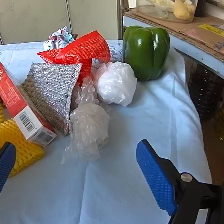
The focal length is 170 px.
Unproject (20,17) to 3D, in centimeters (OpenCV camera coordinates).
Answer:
(-42.3, -46.0, 64.3)

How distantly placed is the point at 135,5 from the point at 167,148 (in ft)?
1.541

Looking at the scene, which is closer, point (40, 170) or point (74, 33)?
point (40, 170)

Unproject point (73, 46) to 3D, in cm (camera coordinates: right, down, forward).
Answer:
(-4.9, -8.7, 20.9)

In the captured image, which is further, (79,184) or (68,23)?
(68,23)

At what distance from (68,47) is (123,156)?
0.151 m

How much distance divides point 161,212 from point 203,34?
395mm

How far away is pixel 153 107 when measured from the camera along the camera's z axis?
236mm

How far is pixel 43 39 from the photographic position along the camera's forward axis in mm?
798

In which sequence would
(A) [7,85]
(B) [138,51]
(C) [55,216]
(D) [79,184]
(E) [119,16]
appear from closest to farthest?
(C) [55,216], (D) [79,184], (A) [7,85], (B) [138,51], (E) [119,16]

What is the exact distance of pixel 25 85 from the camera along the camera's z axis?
0.234m

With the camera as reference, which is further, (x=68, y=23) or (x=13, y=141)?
(x=68, y=23)

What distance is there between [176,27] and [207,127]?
0.481 m

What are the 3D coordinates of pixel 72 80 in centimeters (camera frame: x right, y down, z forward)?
(-4.5, -3.7, 19.3)

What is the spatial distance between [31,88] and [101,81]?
0.338 feet

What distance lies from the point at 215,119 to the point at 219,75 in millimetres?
409

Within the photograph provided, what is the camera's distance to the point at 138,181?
164 mm

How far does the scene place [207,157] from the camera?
579 mm

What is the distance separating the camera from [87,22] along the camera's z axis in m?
0.901

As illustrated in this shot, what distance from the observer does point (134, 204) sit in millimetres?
148

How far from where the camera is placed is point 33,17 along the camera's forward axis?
26.96 inches

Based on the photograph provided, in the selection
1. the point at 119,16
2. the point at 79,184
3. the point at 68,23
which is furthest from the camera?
the point at 68,23

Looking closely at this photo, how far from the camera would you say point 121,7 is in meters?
0.458
